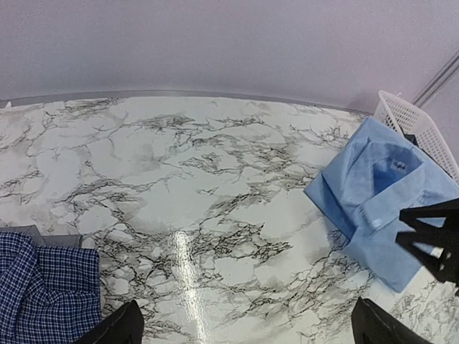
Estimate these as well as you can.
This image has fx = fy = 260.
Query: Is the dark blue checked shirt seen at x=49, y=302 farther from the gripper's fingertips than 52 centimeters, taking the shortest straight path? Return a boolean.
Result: false
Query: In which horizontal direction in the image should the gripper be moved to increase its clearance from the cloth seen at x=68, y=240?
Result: right
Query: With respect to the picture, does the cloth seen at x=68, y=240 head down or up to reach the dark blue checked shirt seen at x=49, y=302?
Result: down
